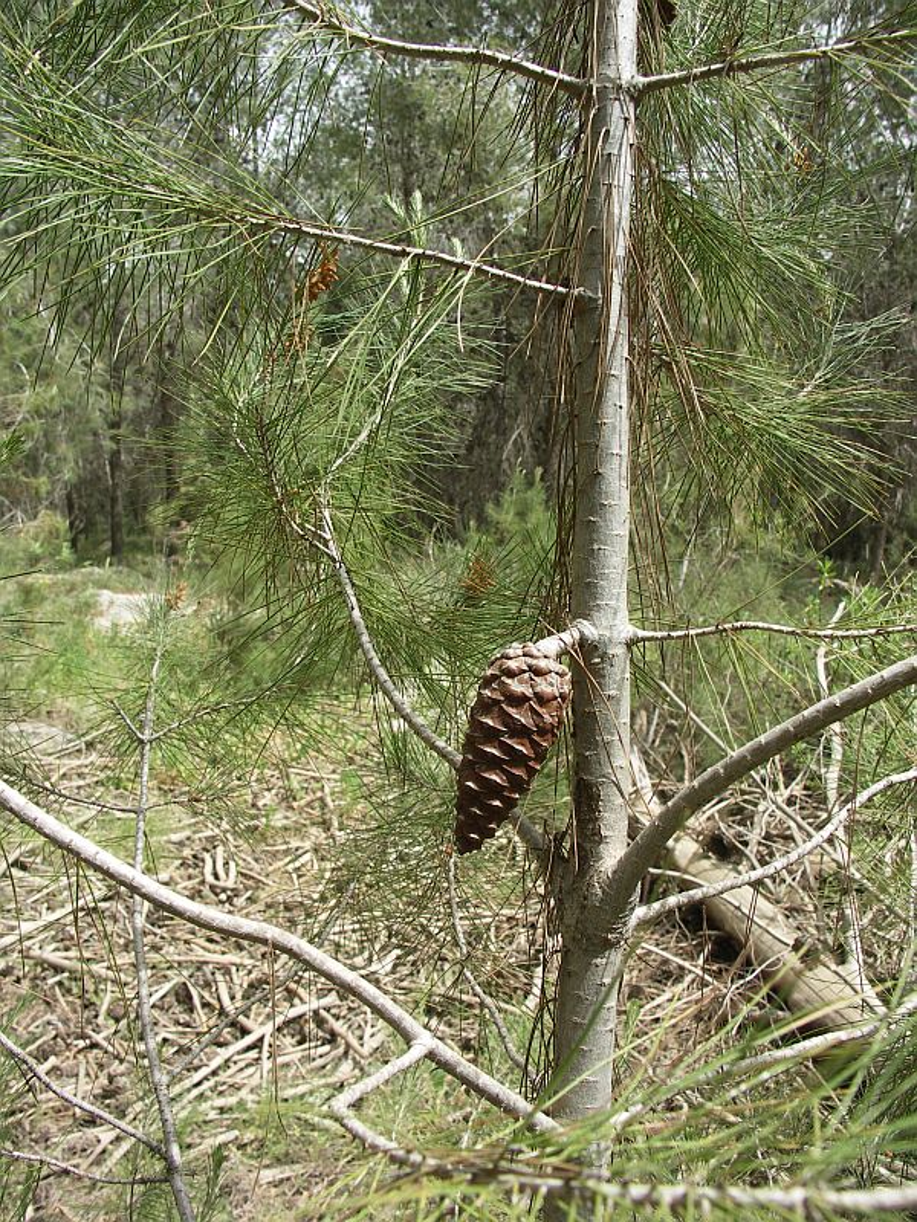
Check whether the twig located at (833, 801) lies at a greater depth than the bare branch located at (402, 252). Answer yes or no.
yes

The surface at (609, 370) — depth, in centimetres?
The depth is 97.6 centimetres.

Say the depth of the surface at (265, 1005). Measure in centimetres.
Roughly 200.6 centimetres from the viewpoint.

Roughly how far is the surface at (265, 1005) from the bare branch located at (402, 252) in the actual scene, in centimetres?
I get 138.4 centimetres.

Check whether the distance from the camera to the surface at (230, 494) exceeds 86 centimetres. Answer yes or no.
yes

